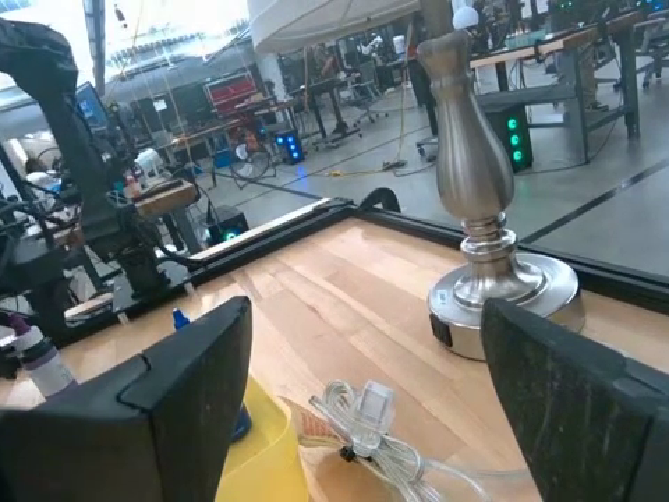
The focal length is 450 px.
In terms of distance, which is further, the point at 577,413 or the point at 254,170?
the point at 254,170

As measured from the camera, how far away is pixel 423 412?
1.132 ft

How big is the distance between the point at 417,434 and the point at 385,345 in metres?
0.121

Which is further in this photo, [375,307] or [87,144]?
[87,144]

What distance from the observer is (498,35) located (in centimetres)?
334.1

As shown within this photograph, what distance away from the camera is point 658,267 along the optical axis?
1701 mm

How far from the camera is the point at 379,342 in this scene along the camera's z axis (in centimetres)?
44.8

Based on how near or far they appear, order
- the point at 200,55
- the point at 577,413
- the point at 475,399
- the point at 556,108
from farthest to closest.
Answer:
the point at 200,55
the point at 556,108
the point at 475,399
the point at 577,413

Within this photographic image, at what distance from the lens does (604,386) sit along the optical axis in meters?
0.068

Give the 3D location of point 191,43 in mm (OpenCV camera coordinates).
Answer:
(-1275, -1847, 3994)

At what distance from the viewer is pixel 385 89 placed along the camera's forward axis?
4.667 meters

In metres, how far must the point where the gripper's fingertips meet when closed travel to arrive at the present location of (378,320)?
0.383

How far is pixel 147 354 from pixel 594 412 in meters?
0.072

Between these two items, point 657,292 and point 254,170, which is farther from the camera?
point 254,170

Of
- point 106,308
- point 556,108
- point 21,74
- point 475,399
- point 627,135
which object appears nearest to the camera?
point 475,399

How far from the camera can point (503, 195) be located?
0.369 meters

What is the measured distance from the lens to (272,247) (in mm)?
785

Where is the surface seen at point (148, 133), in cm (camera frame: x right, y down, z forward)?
(-165.5, -104.8, 398.5)

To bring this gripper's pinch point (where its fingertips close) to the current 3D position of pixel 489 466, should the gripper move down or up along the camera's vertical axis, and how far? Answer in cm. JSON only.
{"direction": "down", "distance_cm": 11.8}

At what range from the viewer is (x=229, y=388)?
0.088 m

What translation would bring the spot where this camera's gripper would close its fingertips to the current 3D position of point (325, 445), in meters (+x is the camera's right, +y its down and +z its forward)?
(-0.016, 0.114, 0.199)

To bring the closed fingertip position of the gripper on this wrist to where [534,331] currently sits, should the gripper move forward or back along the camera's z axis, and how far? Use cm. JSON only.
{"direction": "back", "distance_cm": 2.2}

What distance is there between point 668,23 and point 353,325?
467.2 centimetres

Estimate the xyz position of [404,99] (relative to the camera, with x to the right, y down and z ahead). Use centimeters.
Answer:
(74.8, -161.2, 481.1)

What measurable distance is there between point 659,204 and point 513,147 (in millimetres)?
1145

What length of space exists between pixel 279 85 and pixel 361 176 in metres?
1.418

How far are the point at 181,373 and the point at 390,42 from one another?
494.4 cm
